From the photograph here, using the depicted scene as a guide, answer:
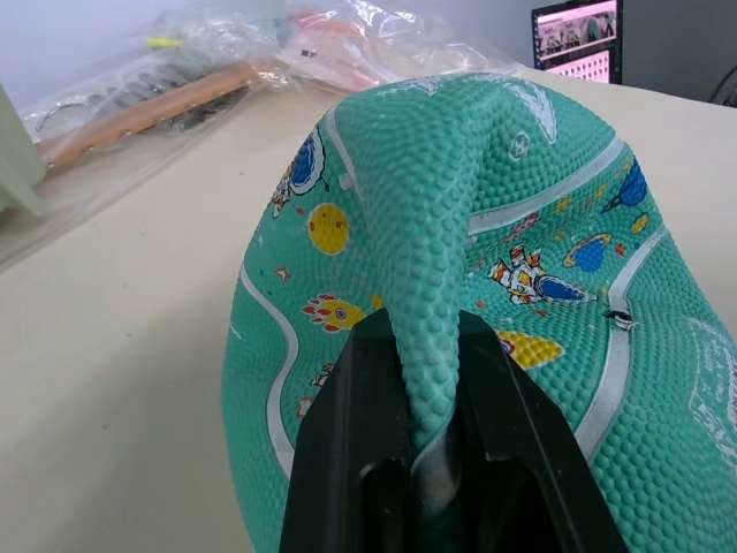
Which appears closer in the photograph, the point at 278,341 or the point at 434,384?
the point at 434,384

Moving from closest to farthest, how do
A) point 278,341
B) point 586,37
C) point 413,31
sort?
point 278,341
point 413,31
point 586,37

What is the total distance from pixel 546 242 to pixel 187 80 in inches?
17.93

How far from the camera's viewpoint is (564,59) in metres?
0.872

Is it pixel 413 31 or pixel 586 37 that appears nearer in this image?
pixel 413 31

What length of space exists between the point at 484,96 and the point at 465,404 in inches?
2.40

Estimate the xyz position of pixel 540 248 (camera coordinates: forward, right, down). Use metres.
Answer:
(0.130, 0.050, -0.009)

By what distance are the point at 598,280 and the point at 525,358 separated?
0.174ft

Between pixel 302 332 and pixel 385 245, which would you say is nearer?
pixel 385 245

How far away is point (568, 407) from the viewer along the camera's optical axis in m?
0.091

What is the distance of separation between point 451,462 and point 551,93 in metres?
0.089

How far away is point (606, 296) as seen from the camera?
0.429ft

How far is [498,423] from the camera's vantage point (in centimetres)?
5.9

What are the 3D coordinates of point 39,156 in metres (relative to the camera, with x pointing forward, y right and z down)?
(0.346, -0.250, -0.094)

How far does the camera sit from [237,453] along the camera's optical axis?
4.52 inches

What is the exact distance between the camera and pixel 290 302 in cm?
12.5

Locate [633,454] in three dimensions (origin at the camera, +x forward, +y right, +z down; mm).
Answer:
(86, 51, 34)

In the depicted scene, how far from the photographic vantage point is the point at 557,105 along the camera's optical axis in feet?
0.357

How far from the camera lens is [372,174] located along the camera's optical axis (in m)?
0.081

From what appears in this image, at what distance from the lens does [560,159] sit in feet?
0.354

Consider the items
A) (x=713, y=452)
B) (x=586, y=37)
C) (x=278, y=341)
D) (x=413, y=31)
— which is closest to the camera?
(x=713, y=452)

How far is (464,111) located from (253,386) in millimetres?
86

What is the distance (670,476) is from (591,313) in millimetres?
44
